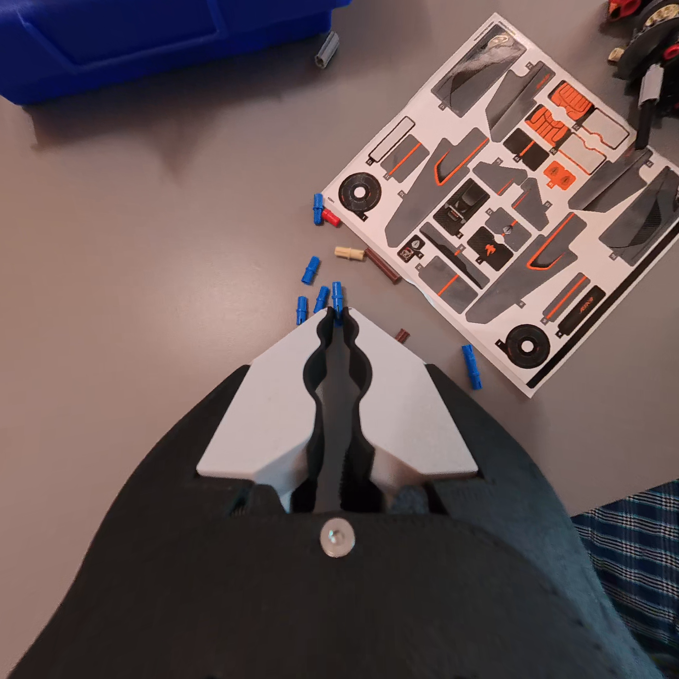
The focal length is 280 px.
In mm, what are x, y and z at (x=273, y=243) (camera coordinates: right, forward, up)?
(-37, 160, 54)

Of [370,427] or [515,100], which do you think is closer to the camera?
[370,427]

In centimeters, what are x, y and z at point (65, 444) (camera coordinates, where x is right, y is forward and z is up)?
(-15.1, 15.7, -5.8)

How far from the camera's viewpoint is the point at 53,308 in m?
0.16

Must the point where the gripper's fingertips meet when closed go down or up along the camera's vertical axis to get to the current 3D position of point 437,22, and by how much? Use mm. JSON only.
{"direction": "up", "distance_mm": 168}

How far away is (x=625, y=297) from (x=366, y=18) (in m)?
0.22

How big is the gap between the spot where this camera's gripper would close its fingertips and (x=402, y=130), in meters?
0.11

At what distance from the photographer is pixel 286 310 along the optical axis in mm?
158

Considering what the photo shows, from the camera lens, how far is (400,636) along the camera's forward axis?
1.54 inches

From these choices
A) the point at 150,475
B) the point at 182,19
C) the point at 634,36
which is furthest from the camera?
the point at 634,36

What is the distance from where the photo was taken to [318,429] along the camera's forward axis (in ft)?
0.24

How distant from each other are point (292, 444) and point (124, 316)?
147 mm

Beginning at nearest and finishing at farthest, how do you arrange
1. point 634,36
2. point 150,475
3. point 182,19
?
point 150,475
point 182,19
point 634,36

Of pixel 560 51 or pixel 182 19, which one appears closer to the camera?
pixel 182 19

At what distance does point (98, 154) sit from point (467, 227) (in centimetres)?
21.6

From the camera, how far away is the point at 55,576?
0.15 meters

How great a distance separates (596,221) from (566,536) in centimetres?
17.7

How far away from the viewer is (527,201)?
15.9 centimetres

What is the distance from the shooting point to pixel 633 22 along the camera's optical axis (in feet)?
0.53

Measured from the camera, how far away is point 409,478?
0.06 meters

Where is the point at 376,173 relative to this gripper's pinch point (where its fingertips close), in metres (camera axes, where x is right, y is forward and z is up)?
(0.021, 0.009, 0.078)

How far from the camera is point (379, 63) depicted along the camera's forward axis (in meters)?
0.16

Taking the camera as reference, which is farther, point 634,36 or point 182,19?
point 634,36

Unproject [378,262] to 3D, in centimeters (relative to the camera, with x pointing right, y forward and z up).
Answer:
(2.1, 15.6, 4.2)

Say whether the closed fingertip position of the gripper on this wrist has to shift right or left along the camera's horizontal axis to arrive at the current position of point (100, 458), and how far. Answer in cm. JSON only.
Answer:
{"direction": "left", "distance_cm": 13.1}

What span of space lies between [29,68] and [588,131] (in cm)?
28.7

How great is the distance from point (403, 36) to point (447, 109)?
5.1 cm
